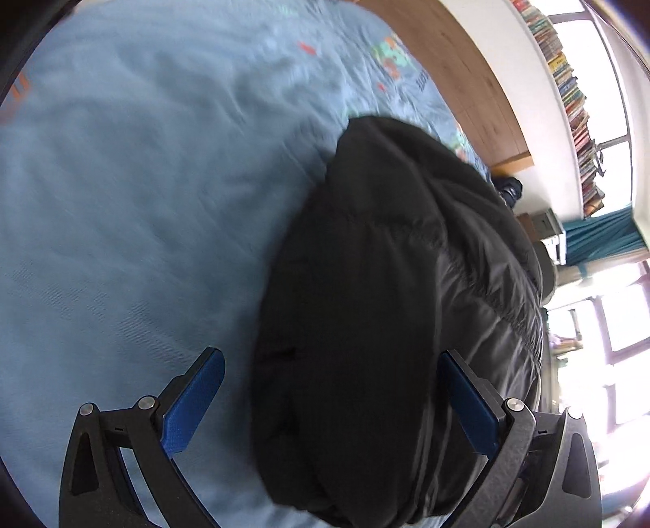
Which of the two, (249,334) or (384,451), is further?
(249,334)

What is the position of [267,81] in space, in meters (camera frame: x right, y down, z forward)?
(-0.067, -0.206, 0.198)

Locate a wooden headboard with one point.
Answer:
(466, 77)

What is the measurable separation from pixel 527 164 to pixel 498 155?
0.780 ft

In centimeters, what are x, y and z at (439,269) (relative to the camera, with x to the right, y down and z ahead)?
(5.3, -0.3, 11.3)

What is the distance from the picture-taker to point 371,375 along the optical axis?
97 mm

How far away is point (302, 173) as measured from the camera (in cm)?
19.8

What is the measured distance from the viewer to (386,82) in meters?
0.582

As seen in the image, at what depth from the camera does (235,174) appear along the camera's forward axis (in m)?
0.153

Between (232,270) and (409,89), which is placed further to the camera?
(409,89)

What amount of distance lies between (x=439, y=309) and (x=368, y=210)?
0.212ft

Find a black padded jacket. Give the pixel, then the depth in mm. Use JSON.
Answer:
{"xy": [397, 309], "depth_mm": 103}

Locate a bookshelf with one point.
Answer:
(576, 102)

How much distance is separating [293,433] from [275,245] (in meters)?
0.115

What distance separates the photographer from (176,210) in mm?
120

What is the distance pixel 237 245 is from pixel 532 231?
6.742ft

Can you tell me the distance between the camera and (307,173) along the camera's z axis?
0.664ft

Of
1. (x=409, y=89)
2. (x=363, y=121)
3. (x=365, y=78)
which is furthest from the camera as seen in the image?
(x=409, y=89)

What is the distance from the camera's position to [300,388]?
10.6 cm

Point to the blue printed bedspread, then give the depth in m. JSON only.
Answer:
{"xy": [122, 203], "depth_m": 0.097}

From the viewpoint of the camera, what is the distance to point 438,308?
10.2 cm
